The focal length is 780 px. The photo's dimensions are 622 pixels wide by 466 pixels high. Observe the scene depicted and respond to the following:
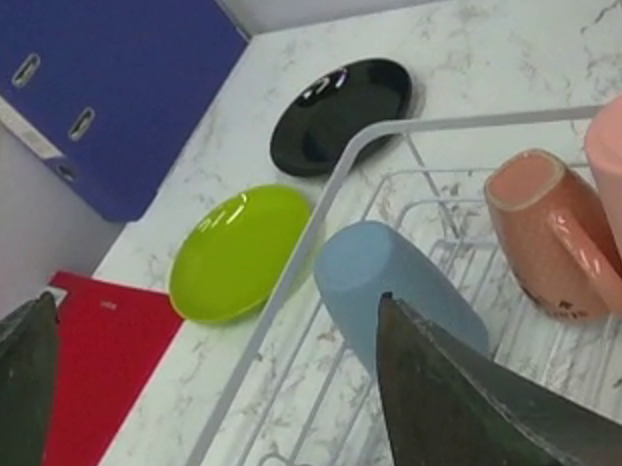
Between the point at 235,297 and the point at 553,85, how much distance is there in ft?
1.027

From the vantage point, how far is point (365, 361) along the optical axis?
0.479m

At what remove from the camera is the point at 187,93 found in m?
0.902

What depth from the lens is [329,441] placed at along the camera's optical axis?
1.762 ft

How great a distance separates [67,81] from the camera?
0.781 metres

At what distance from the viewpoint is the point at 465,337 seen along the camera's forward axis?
18.81 inches

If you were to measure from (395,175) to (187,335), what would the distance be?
229 mm

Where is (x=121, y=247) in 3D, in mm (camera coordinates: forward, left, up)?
(840, 208, -15)

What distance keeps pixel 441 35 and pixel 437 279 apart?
1.257 feet

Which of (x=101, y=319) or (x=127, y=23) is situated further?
(x=127, y=23)

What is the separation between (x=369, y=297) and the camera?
1.427ft

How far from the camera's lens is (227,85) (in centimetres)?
94.1

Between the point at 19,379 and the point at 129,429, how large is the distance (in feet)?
1.834

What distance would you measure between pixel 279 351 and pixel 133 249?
0.907ft

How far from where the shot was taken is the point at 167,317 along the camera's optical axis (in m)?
0.713

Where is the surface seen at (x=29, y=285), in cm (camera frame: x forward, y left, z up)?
(84.0, 31.2, -5.8)

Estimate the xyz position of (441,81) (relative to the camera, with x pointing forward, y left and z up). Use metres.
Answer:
(0.724, -0.117, 0.139)

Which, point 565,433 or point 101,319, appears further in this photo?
point 101,319

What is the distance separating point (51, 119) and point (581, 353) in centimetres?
54.3

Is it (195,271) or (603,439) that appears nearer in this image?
(603,439)

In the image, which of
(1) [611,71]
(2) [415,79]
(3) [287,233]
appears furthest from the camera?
(2) [415,79]

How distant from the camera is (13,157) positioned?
81.6 centimetres

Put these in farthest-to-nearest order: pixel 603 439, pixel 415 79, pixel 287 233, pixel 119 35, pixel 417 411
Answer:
pixel 119 35, pixel 415 79, pixel 287 233, pixel 417 411, pixel 603 439
